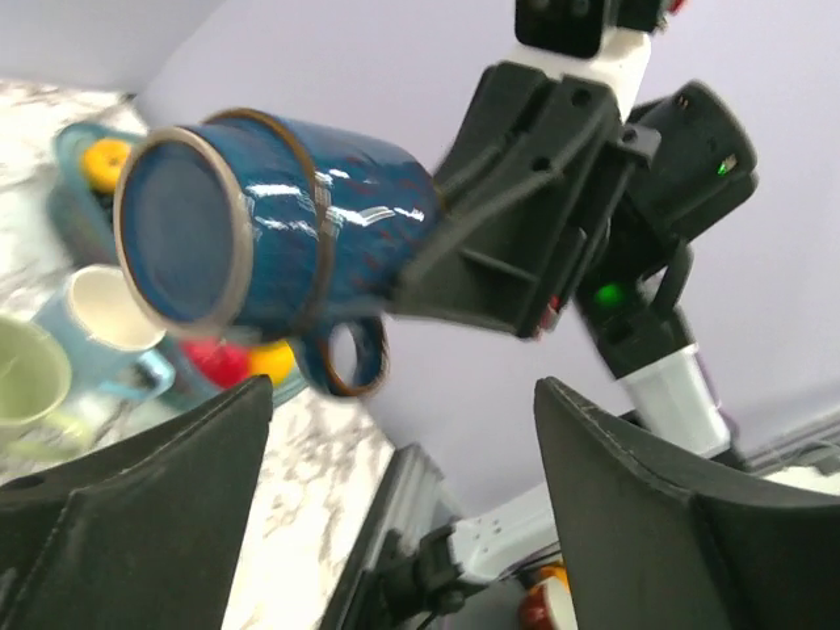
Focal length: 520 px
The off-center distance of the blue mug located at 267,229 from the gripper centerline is 3.0 centimeters to the left.
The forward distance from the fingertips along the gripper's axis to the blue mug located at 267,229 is 1.1 centimeters.
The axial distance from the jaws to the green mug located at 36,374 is 13.8 centimeters.
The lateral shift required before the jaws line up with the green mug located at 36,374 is 29.2 centimeters to the left.
